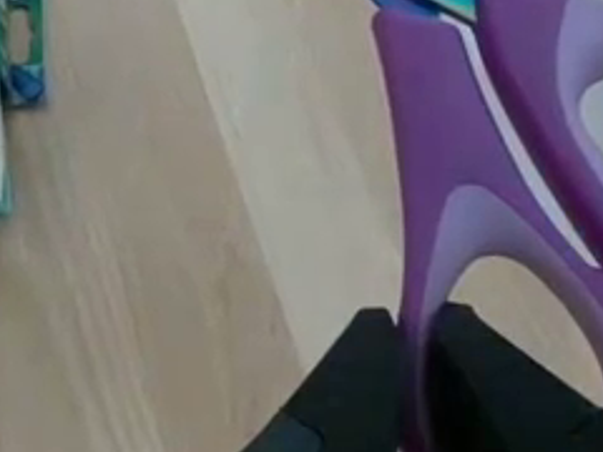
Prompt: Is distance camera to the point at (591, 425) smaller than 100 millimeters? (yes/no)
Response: yes

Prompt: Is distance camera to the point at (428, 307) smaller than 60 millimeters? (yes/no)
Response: no

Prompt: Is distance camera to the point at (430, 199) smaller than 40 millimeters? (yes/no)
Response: no

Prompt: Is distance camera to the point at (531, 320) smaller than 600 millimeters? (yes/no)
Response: yes

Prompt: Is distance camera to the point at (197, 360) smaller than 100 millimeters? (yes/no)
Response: no

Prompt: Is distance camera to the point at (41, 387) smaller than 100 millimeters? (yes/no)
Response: no

